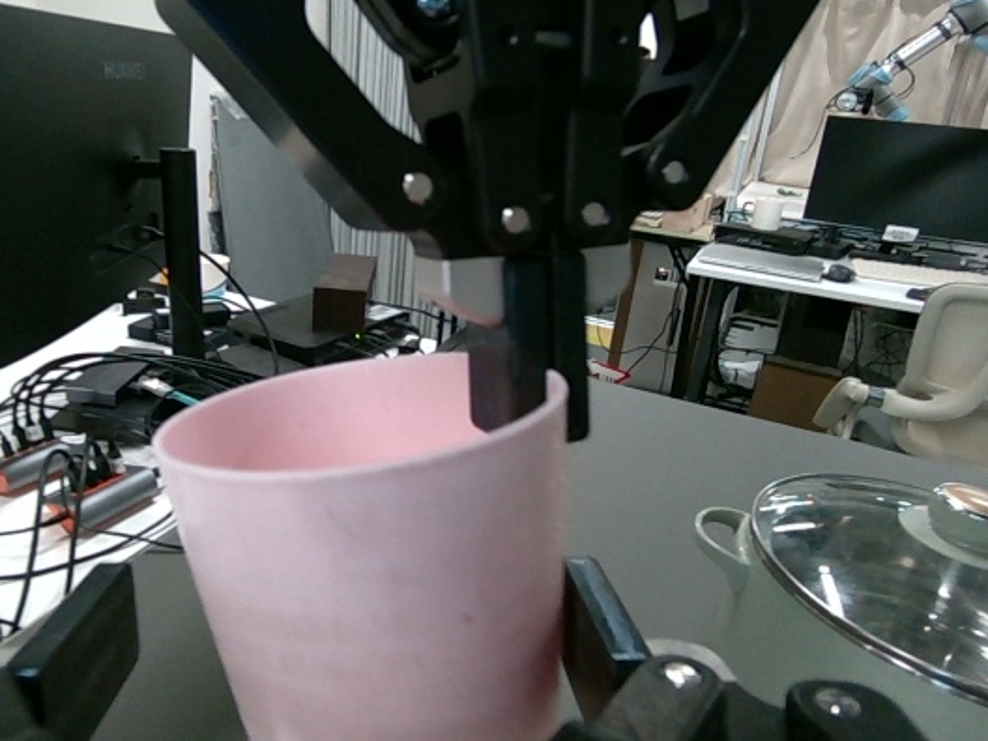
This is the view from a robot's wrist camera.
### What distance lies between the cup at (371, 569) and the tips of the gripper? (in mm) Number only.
63

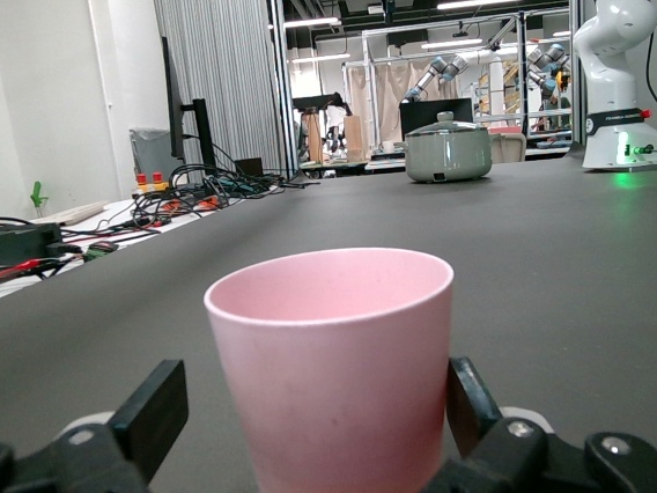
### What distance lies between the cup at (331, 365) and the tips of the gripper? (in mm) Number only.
58

